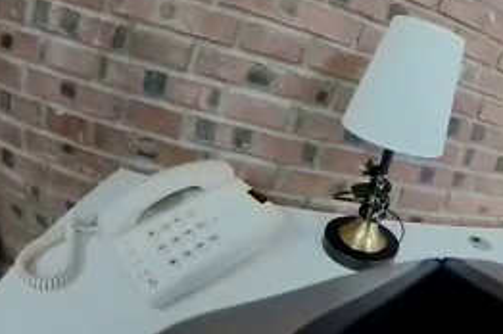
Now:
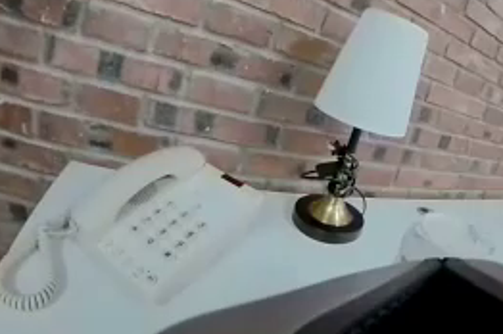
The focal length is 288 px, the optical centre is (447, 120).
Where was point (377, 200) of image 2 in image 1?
[420, 225]
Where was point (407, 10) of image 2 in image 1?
[450, 19]
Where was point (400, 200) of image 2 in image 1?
[449, 227]
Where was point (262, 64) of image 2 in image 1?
[297, 81]
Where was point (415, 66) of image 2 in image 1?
[451, 76]
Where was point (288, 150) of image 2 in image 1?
[327, 169]
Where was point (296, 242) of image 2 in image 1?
[318, 266]
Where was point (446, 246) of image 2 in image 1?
hidden
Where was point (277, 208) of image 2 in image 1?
[310, 227]
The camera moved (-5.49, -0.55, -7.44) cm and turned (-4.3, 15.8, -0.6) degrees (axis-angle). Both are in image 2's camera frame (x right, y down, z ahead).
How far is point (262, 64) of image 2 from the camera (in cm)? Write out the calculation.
In image 1: (297, 81)
Lens distortion: too large to triangulate
Depth by eye ≈ 44.5 cm
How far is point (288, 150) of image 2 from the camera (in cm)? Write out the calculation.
In image 1: (327, 169)
Lens distortion: too large to triangulate
Depth by eye ≈ 52.4 cm
